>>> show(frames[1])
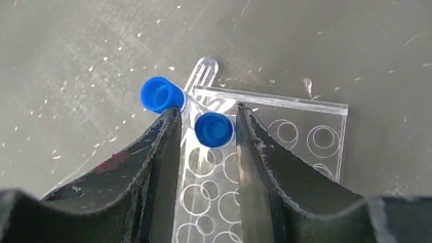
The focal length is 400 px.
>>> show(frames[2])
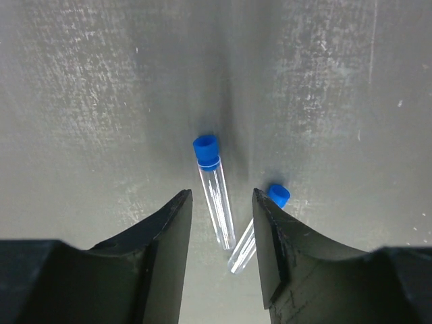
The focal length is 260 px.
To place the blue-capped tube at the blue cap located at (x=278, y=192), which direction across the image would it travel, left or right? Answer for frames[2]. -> right
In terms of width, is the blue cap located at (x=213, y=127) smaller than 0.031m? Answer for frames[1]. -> yes
